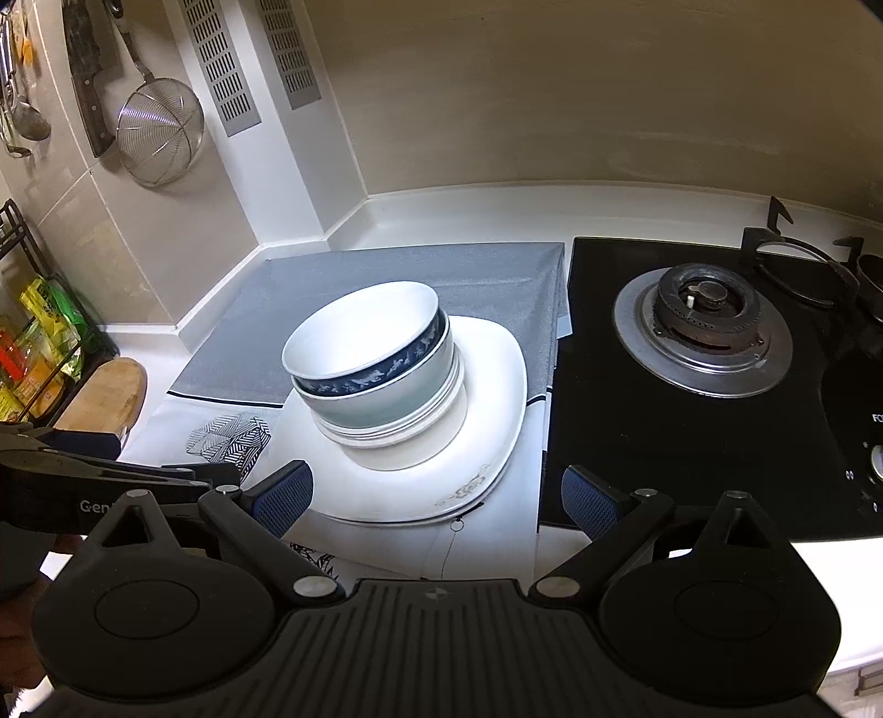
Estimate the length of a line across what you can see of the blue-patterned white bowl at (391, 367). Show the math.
True size ≈ 9.5 cm
Opposite edges: (311, 393), (442, 332)
Apparent size = √((442 − 311)² + (393 − 332)²) = 145 px
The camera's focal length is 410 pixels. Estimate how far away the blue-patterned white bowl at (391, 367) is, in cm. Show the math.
Distance = focal length × true size ÷ apparent size = 410 × 9.5 ÷ 145 = 26.9 cm
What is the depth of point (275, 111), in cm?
47.2
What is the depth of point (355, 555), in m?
0.275
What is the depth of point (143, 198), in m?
0.432
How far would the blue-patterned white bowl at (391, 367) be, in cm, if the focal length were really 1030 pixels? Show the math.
Distance = focal length × true size ÷ apparent size = 1030 × 9.5 ÷ 145 = 67.5 cm
